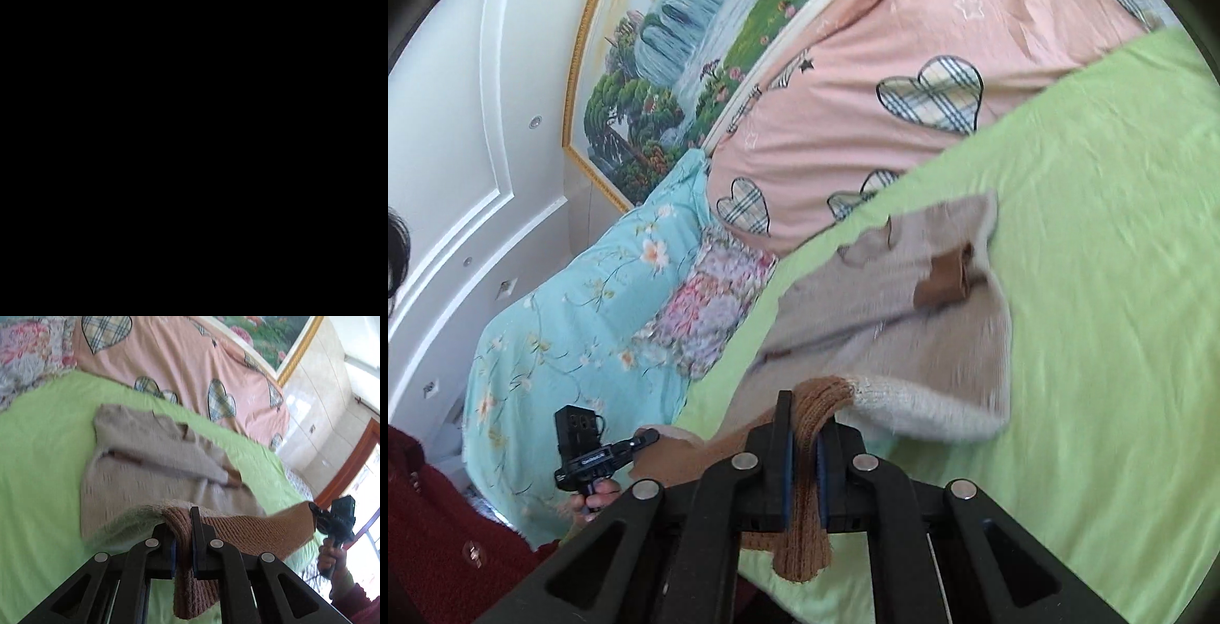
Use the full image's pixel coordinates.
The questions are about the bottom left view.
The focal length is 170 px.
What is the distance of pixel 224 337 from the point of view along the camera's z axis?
25.89 inches

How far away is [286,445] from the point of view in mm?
1554

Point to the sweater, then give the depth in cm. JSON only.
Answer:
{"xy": [144, 459], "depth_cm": 34.0}

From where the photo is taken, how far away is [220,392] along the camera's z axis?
0.71 m

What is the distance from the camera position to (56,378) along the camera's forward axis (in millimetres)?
347

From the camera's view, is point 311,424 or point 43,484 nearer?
point 43,484

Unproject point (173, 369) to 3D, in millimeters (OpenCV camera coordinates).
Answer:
(-61, -394, 562)

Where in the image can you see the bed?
[25, 462]

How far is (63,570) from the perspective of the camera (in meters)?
0.12

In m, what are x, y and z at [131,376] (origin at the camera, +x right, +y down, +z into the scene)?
(-0.222, -0.360, 0.543)

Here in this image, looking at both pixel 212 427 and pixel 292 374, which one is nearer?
pixel 212 427

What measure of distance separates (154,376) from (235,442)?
50.9 centimetres

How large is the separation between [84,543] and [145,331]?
648 mm

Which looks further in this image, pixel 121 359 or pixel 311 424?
pixel 311 424

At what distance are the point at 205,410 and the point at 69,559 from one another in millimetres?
752

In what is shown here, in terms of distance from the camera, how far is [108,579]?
0.173 feet

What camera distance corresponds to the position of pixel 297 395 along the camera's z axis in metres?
1.16

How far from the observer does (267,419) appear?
965 millimetres

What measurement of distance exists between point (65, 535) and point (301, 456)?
7.489 ft
